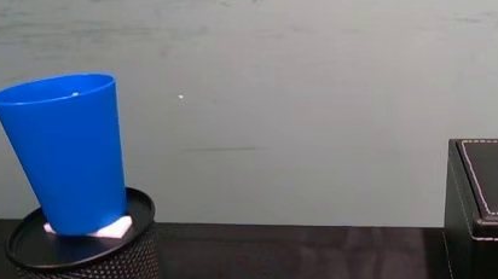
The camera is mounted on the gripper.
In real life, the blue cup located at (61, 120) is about 4 inches long.
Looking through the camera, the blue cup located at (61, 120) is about 9 inches away.
